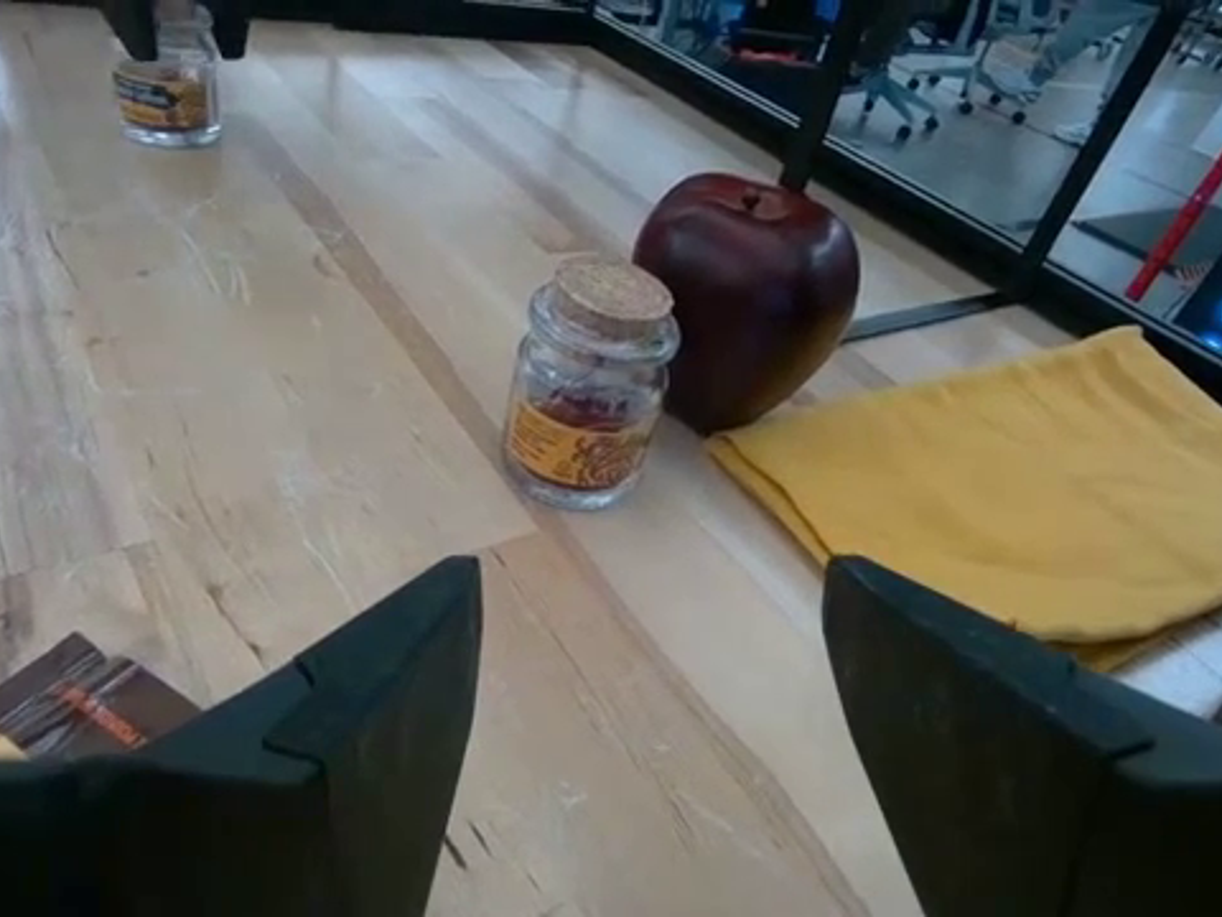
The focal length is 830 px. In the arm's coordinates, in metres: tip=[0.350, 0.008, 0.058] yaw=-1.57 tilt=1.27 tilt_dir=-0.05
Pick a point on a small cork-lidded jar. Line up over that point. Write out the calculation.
Small cork-lidded jar: pixel (602, 340)
Where the gripper would land: (579, 858)
Error right in the picture ≈ -0.004 m
Error up in the picture ≈ 0.102 m
Picture right, in the arm's axes = (cos(yaw), sin(yaw)) = (cos(-1.57), sin(-1.57)) = (0.001, -1.000)
Picture up, in the arm's axes = (-sin(yaw), cos(yaw)) = (1.000, 0.001)
Move = error right × picture right + error up × picture up = -0.004 × (0.001, -1.000) + 0.102 × (1.000, 0.001) = (0.102, 0.004) m
New position = tip + move = (0.350, 0.008) + (0.102, 0.004) = (0.452, 0.012) m
Length of the move = √(0.102² + 0.004²) = 0.102 m
Lined up to begin with (within 0.02 m)? 0.102 ≥ 0.02, so no
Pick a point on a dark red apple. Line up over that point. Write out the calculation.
Dark red apple: pixel (749, 250)
Where the gripper would land: (579, 858)
Error right in the picture ≈ 0.035 m
Error up in the picture ≈ 0.136 m
Picture right, in the arm's axes = (cos(yaw), sin(yaw)) = (cos(-1.57), sin(-1.57)) = (0.001, -1.000)
Picture up, in the arm's axes = (-sin(yaw), cos(yaw)) = (1.000, 0.001)
Move = error right × picture right + error up × picture up = 0.035 × (0.001, -1.000) + 0.136 × (1.000, 0.001) = (0.136, -0.035) m
New position = tip + move = (0.350, 0.008) + (0.136, -0.035) = (0.486, -0.027) m
Length of the move = √(0.136² + (-0.035)²) = 0.140 m
Lined up to begin with (within 0.02 m)? 0.140 ≥ 0.02, so no
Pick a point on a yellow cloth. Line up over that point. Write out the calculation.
Yellow cloth: pixel (1050, 482)
Where the gripper would land: (579, 858)
Error right in the picture ≈ 0.160 m
Error up in the picture ≈ 0.139 m
Picture right, in the arm's axes = (cos(yaw), sin(yaw)) = (cos(-1.57), sin(-1.57)) = (0.001, -1.000)
Picture up, in the arm's axes = (-sin(yaw), cos(yaw)) = (1.000, 0.001)
Move = error right × picture right + error up × picture up = 0.160 × (0.001, -1.000) + 0.139 × (1.000, 0.001) = (0.139, -0.160) m
New position = tip + move = (0.350, 0.008) + (0.139, -0.160) = (0.489, -0.152) m
Length of the move = √(0.139² + (-0.160)²) = 0.212 m
Lined up to begin with (within 0.02 m)? 0.212 ≥ 0.02, so no
